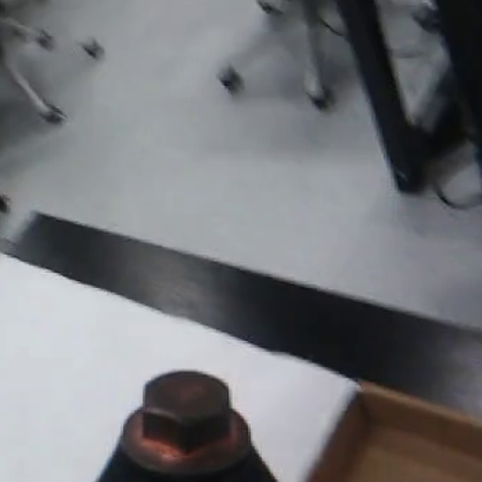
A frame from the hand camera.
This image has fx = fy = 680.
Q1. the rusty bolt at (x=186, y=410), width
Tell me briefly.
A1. Looks like 1.3 centimetres.

